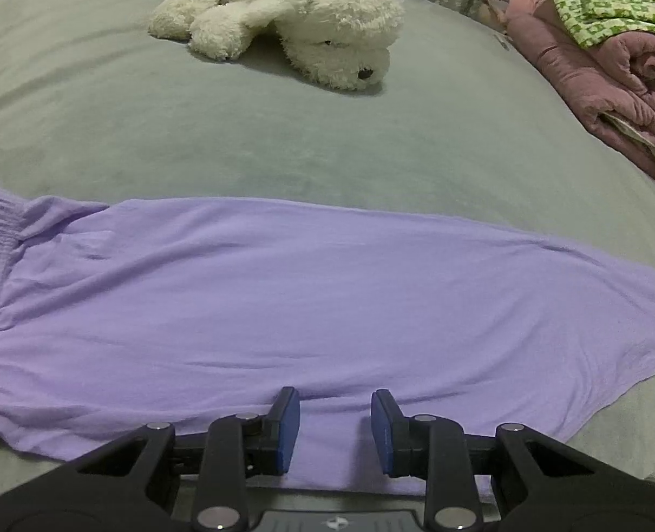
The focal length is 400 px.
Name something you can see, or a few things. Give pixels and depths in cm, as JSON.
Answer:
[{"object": "white plush dog", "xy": [289, 20], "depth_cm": 33.5}, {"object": "purple garment", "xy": [277, 297], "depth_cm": 19.4}]

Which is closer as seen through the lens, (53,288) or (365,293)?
(53,288)

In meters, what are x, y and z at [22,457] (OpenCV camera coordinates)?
(-0.124, 0.073, 0.113)

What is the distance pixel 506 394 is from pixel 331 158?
8.06 inches

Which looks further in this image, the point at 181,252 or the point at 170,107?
the point at 170,107

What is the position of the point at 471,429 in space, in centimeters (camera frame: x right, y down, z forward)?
(7.2, 8.1, 18.1)

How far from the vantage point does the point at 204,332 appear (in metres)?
0.17

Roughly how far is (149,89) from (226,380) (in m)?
0.26

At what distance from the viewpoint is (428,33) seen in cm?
70.8

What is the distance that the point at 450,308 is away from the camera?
229 millimetres

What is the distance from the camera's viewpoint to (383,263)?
233 millimetres

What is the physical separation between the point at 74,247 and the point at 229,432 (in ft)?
0.44

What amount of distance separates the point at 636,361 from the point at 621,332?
0.099ft

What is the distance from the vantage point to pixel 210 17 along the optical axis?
13.51 inches

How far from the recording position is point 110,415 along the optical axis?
0.428 feet

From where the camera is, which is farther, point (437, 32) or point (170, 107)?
point (437, 32)

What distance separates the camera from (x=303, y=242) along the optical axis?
0.729 feet

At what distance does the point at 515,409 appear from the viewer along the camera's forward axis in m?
0.20
